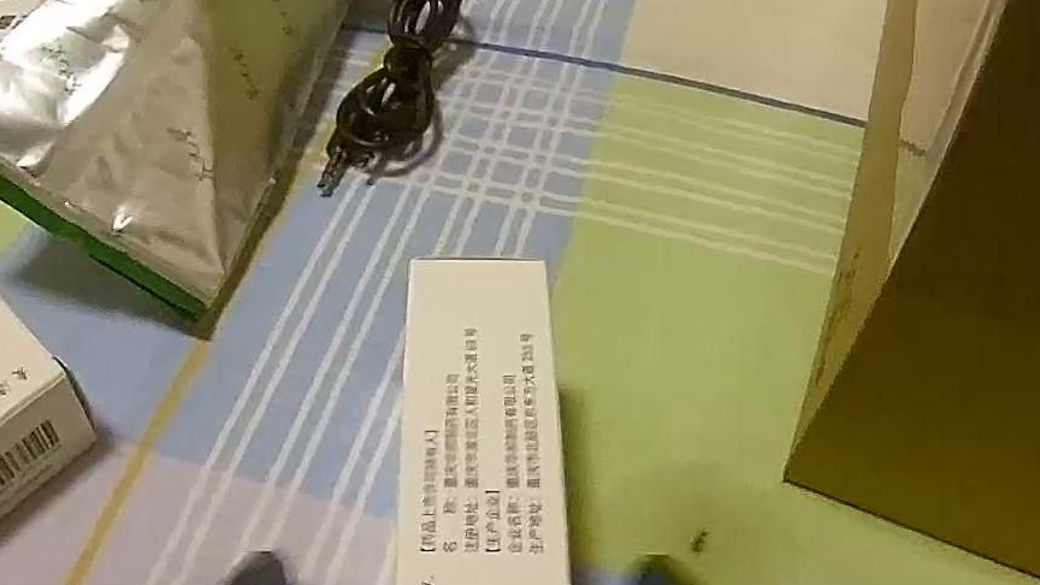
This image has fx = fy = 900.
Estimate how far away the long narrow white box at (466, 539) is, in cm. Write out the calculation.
Real span ≈ 2.5 cm
Endpoints: (396, 539), (569, 539)
Span in the image = 569 - 396 = 173 px
Depth = focal length · real span / span in the image = 900 · 2.5 / 173 = 13.0 cm
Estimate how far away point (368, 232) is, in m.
0.23
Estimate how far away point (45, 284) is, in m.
0.22
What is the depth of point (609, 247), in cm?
22.6
